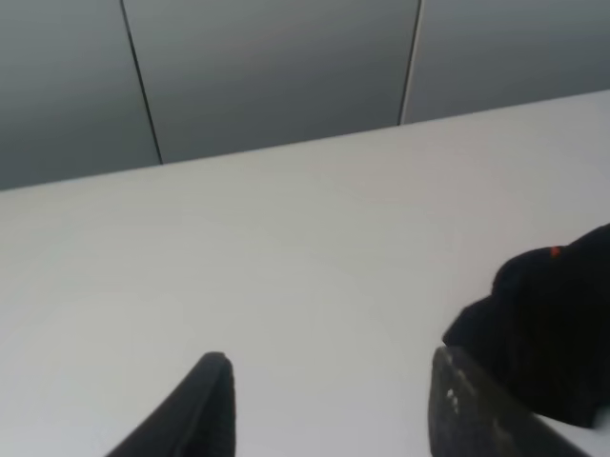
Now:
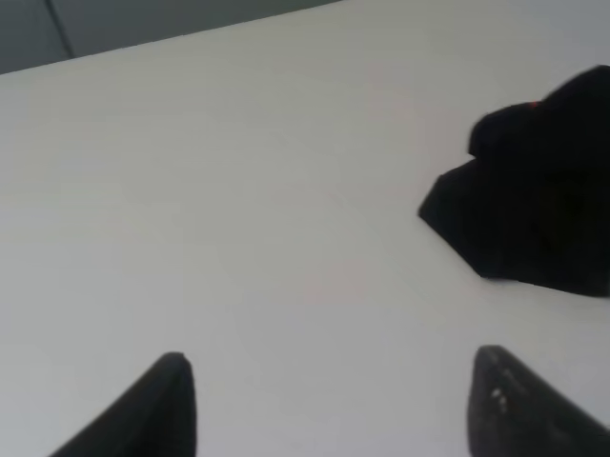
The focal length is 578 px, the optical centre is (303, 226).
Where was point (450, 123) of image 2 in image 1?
[475, 253]
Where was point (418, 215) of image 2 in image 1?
[444, 342]
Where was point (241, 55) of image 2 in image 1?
[298, 172]
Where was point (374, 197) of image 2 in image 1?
[406, 321]
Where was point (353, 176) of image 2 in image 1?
[389, 299]
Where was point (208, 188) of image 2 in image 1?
[266, 301]
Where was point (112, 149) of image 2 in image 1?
[188, 256]
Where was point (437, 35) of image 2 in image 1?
[468, 163]
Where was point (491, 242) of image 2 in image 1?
[504, 380]
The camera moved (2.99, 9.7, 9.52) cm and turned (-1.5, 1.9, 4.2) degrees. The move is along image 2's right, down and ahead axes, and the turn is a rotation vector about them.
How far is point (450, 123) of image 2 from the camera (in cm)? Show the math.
Match in image 1: (475, 253)
Lens distortion: small
Without the rotation = (475, 253) rotated by (1.5, -1.9, -4.2) degrees = (455, 226)
Shift in y = 226 - 123 = 103 px
Pixels from centre = 226 - 226 = 0 px
Depth = (focal length * move down - pixels from centre * move ahead) / shift = (578 * 9.7 - 0 * 9.52) / 103 = (5606.6 - 0) / 103 = 5606.6 / 103 = 54.4 cm
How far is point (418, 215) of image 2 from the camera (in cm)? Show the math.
Match in image 1: (444, 342)
Lens distortion: small
Without the rotation = (444, 342) rotated by (1.5, -1.9, -4.2) degrees = (431, 316)
Shift in y = 316 - 215 = 101 px
Pixels from centre = 316 - 226 = 90 px
Depth = (focal length * move down - pixels from centre * move ahead) / shift = (578 * 9.7 - 90 * 9.52) / 101 = (5606.6 - 856.8) / 101 = 4749.8 / 101 = 47.0 cm
